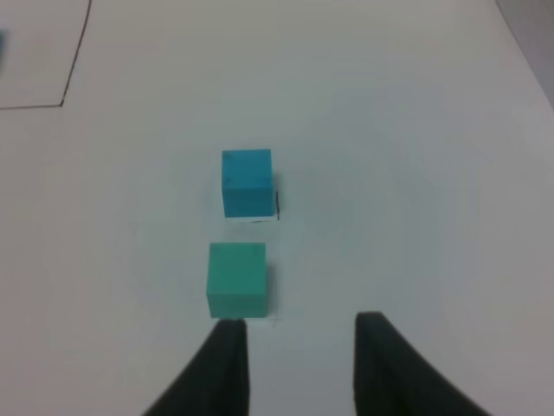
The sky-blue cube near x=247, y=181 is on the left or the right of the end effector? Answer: left
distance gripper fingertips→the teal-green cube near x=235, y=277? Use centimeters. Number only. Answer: 24.5
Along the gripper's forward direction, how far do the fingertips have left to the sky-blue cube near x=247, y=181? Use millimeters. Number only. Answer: 289
